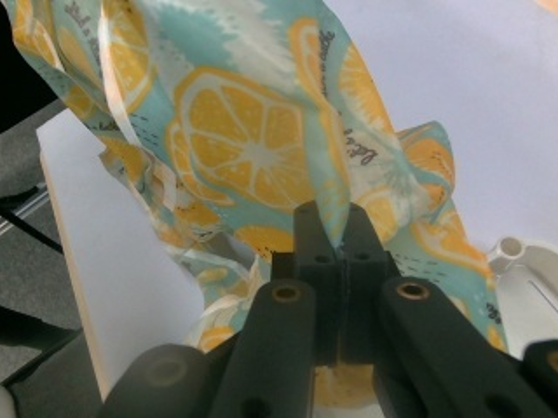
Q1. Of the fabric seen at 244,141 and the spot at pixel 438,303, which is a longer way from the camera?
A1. the fabric seen at 244,141

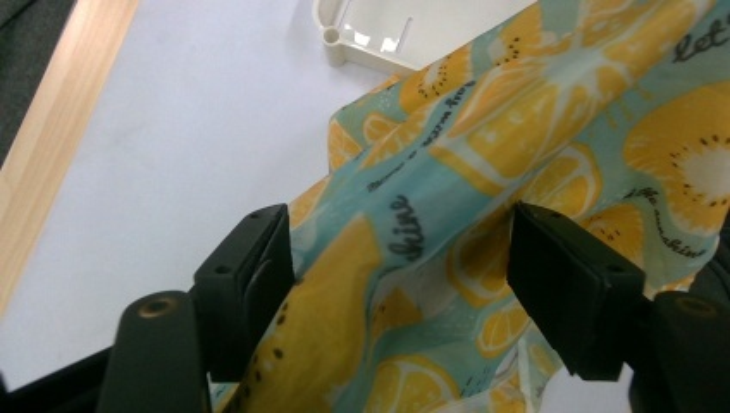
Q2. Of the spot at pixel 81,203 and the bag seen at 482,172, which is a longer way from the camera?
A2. the spot at pixel 81,203

